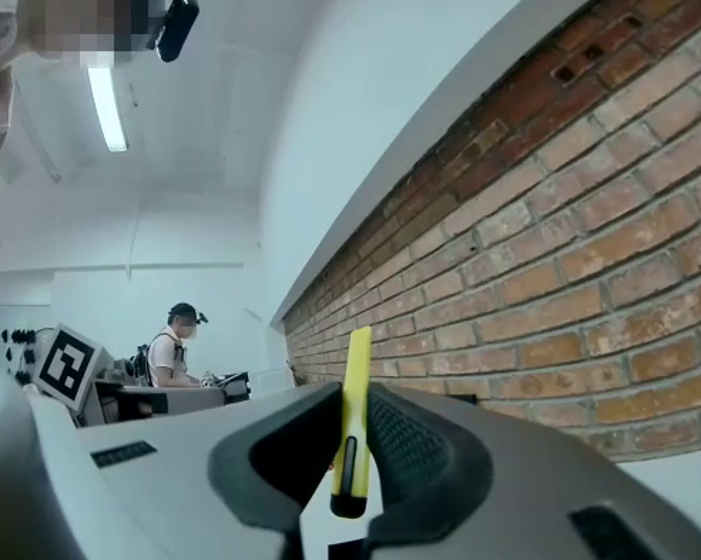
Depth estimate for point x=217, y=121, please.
Approximately 159.0cm.
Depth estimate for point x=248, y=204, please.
Approximately 255.2cm.
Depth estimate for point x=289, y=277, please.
Approximately 115.7cm.
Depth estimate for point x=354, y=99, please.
Approximately 51.6cm.
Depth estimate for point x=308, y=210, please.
Approximately 86.1cm.
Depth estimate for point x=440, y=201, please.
Approximately 46.0cm.
